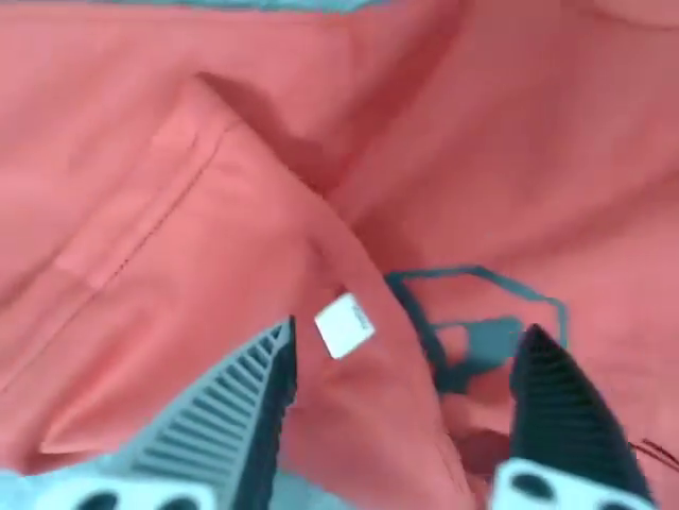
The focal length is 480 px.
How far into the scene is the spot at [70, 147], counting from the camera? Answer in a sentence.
Relative to the camera, the spot at [70, 147] sits at a depth of 6.4 in.
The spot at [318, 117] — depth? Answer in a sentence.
In this image, the depth of the spot at [318, 117] is roughly 6.5 in.
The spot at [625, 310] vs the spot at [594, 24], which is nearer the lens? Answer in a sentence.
Weighing the spot at [625, 310] against the spot at [594, 24] for camera distance, the nearer is the spot at [594, 24].
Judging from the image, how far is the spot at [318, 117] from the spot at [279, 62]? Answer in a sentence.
The direct distance between the spot at [318, 117] and the spot at [279, 62] works out to 0.8 in.
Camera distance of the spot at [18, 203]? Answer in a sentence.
Relative to the camera, the spot at [18, 203] sits at a depth of 6.5 in.
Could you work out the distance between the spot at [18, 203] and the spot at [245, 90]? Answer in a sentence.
A string stretched from the spot at [18, 203] to the spot at [245, 90] would measure 3.4 in.
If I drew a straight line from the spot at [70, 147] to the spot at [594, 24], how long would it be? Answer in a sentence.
The vector from the spot at [70, 147] to the spot at [594, 24] has a length of 7.0 in.
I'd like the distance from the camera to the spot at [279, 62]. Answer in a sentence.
The range from the camera to the spot at [279, 62] is 6.2 in.
